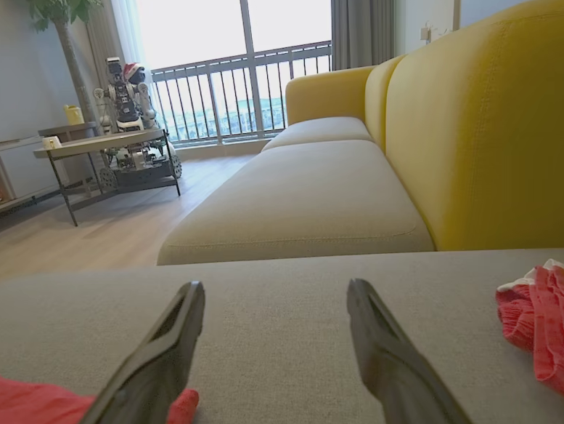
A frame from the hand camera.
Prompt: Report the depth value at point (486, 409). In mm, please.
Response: I'd estimate 227 mm.

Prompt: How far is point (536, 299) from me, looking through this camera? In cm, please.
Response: Maybe 28.7 cm.

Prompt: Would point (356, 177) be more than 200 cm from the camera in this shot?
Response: no

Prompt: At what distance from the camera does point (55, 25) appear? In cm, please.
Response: Close to 311.5 cm.

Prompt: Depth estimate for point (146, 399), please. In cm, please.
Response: It's roughly 6.7 cm from the lens.

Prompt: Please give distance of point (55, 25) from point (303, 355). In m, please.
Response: I get 3.811 m.

